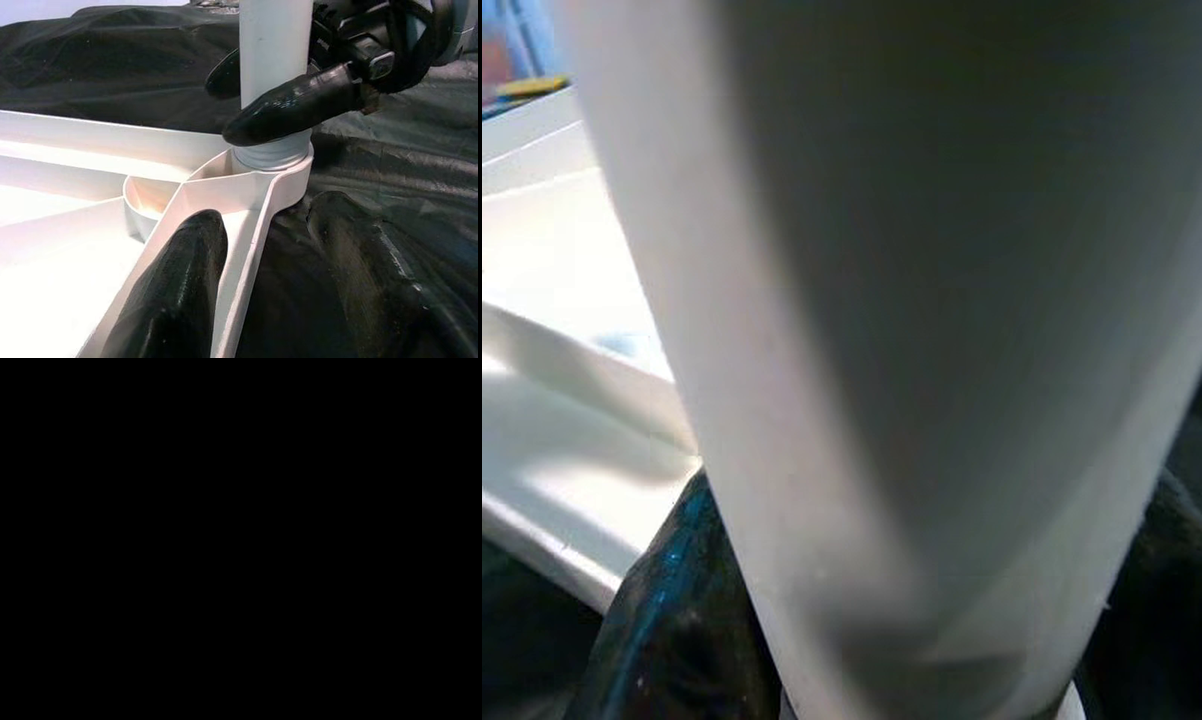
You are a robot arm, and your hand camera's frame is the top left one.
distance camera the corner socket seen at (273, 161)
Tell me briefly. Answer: Close to 18.2 centimetres.
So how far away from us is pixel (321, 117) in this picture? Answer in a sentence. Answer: It's 16.9 centimetres away.
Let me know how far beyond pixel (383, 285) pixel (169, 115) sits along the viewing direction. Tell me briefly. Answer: Approximately 22.7 centimetres.
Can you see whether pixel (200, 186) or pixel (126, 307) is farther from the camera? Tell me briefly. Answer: Looks like pixel (200, 186).
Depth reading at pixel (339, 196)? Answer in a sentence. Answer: The depth is 9.4 centimetres.
